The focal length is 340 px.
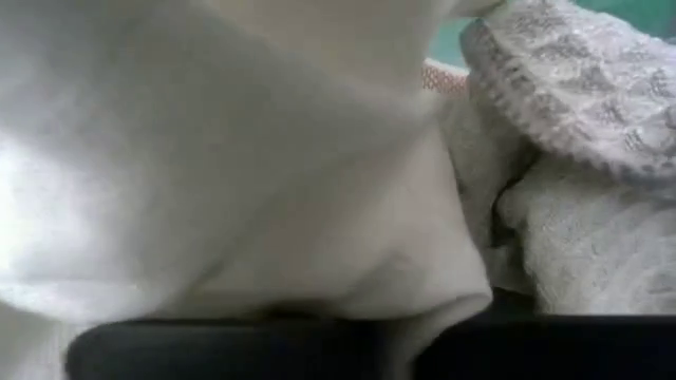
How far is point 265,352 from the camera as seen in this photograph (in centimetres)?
3.6

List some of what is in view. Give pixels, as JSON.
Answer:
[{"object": "white-and-grey checked waffle-weave towel", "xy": [576, 95]}, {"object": "soft white cloth towel", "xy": [211, 148]}]

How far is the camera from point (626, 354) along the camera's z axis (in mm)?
36

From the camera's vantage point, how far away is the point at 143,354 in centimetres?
3.6

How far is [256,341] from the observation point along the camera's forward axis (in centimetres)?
3.5
